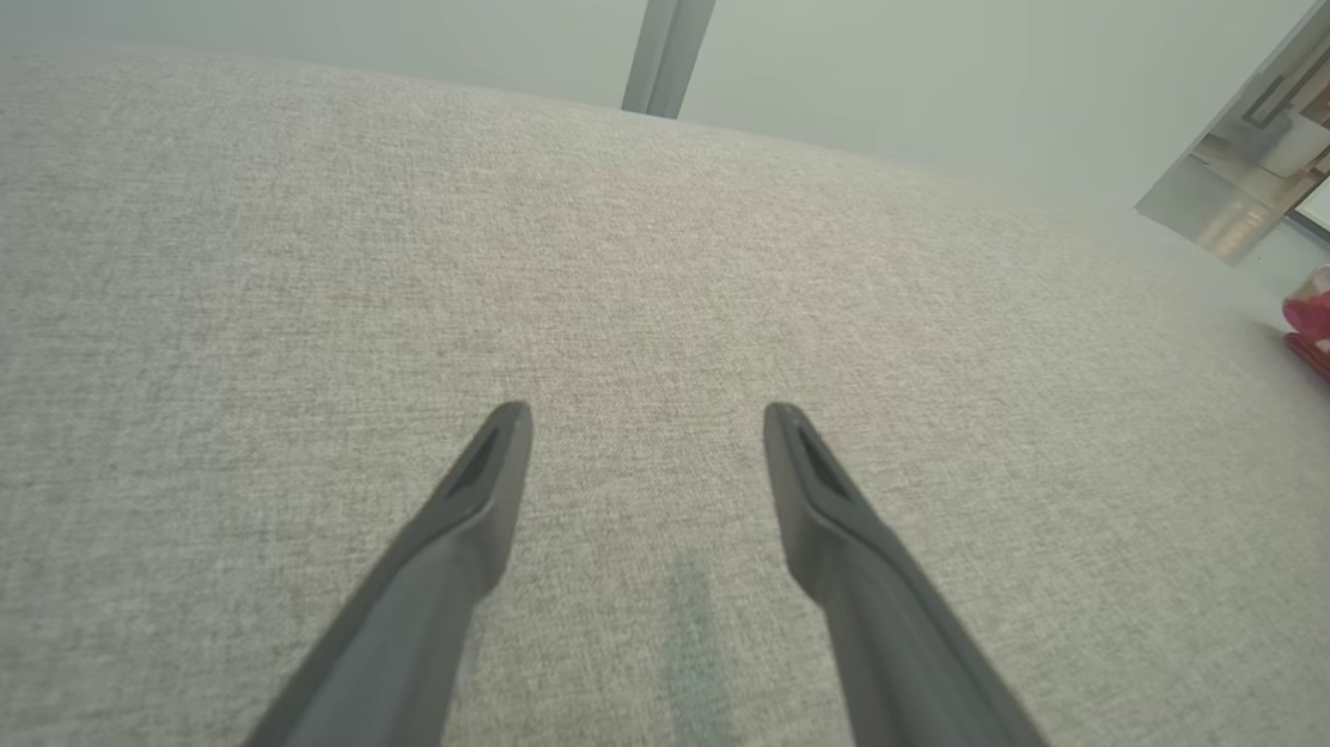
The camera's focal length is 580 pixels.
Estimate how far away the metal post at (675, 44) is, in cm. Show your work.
True size ≈ 6.7 cm
Edges: (638, 35), (699, 51)
Size in pixels = √((699 - 638)² + (51 - 35)²) = 63 px
Depth = focal length × true size / size in pixels = 580 × 6.7 / 63 = 61.7 cm
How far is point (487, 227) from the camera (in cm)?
19.3
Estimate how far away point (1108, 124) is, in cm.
85.5
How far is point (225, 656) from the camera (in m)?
0.10
